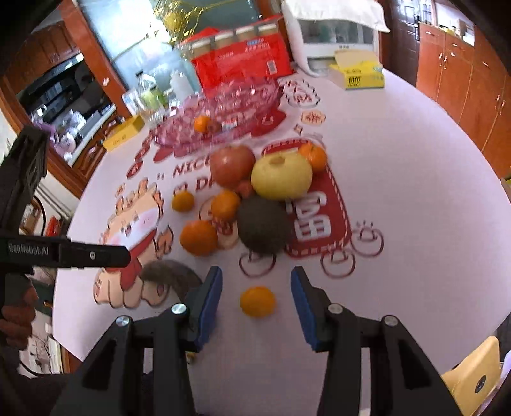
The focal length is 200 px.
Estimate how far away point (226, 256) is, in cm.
23.7
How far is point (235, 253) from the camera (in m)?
0.236
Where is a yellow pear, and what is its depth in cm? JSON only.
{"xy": [283, 175], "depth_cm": 20.5}
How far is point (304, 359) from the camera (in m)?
0.156
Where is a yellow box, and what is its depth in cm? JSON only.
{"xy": [121, 133], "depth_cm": 54.3}
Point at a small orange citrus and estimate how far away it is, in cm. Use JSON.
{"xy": [258, 302], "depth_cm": 17.4}
